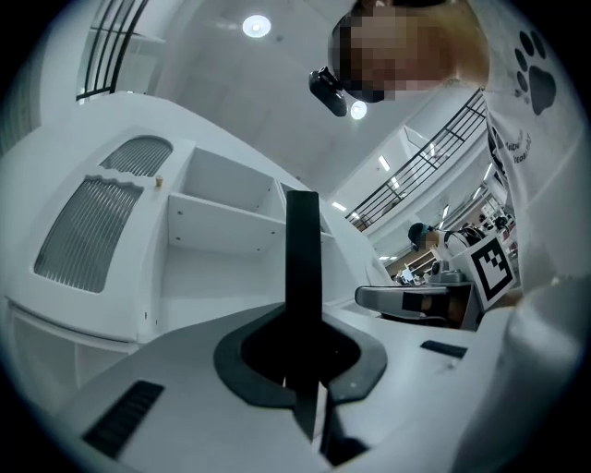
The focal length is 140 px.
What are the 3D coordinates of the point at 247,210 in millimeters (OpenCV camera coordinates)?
(-281, -147, 784)

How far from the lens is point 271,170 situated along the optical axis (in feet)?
4.640

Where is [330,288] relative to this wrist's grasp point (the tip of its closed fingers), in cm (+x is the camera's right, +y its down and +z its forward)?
(16.4, 21.2, 54.9)

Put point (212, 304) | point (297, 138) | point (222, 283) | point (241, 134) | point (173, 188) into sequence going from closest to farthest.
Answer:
point (173, 188) → point (212, 304) → point (222, 283) → point (241, 134) → point (297, 138)

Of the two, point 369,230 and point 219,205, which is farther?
point 369,230

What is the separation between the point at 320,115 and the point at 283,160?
5.382 ft

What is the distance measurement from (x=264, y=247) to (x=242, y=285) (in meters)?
0.184

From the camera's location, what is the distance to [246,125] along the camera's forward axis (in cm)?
281.4

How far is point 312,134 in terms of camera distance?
337.8cm

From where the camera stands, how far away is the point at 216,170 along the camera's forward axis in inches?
21.49

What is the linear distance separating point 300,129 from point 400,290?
13.911ft

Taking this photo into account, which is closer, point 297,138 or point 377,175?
point 297,138

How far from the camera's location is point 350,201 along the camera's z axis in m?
5.017

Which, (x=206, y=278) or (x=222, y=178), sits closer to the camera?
(x=206, y=278)

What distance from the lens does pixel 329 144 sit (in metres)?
3.663

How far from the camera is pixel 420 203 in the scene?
112.67 inches

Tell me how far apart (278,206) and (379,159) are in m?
4.961

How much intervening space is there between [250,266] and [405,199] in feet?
13.694

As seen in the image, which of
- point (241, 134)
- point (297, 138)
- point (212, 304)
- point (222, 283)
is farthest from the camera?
point (297, 138)

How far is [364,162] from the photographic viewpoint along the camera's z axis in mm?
4063

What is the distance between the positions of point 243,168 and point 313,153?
3955 mm

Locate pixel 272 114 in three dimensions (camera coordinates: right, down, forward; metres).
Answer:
(-0.548, -2.964, 2.769)

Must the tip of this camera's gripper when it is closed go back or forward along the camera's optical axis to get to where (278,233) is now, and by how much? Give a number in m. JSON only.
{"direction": "forward", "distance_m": 0.430}

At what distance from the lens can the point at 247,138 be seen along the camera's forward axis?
10.106 ft

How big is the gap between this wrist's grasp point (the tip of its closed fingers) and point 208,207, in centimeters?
36.5

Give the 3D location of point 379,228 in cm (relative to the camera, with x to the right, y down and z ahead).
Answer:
(237.0, -18.8, 357.8)

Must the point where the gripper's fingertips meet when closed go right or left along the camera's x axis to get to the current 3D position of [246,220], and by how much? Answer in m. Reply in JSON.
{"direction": "left", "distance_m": 0.165}
